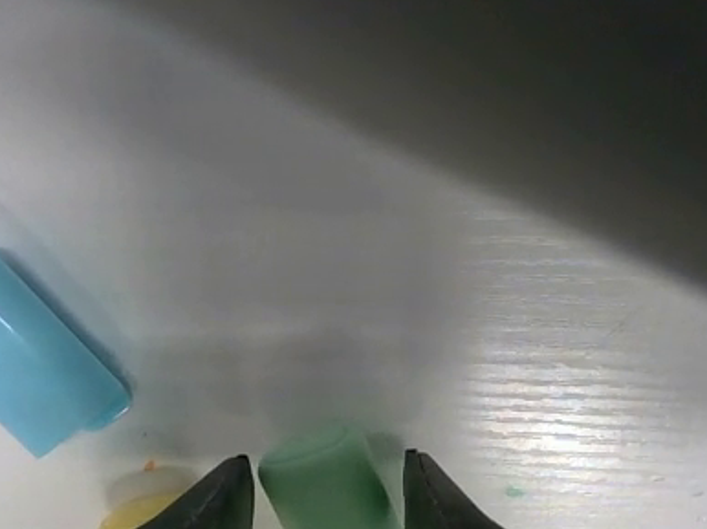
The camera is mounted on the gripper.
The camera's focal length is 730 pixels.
* **depth reading for the small green cap located at (x=336, y=520):** 14.7 centimeters
* **the blue cap located at (x=11, y=350) left-right relation to gripper:** left
* **the blue cap located at (x=11, y=350) camera depth:** 13.7 centimeters
